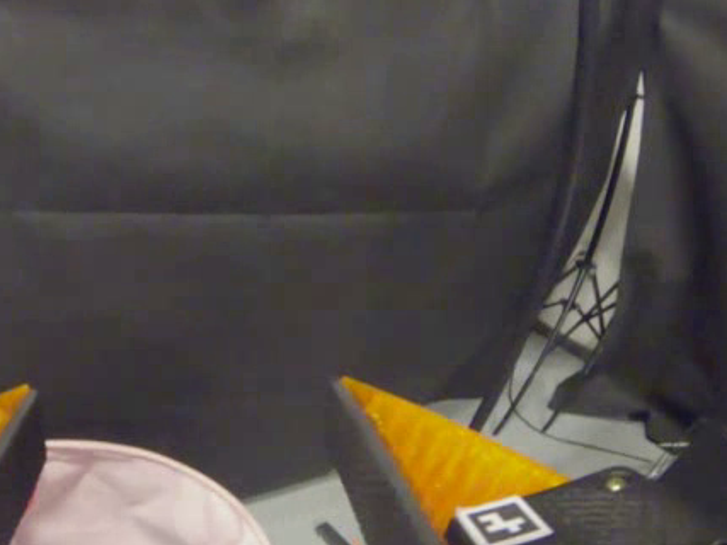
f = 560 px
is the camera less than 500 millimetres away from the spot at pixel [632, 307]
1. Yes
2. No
2. No

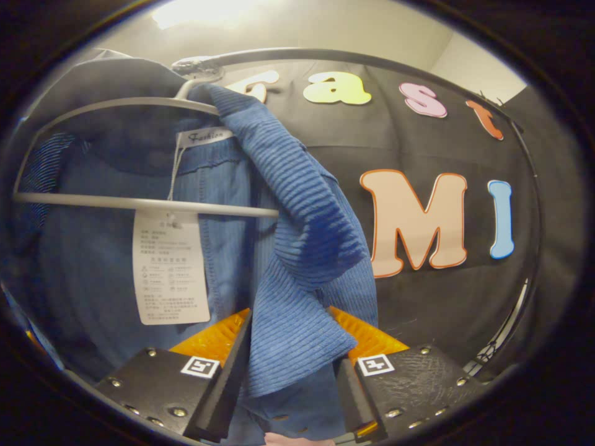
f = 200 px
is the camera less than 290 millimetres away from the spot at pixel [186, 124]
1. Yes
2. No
1. Yes

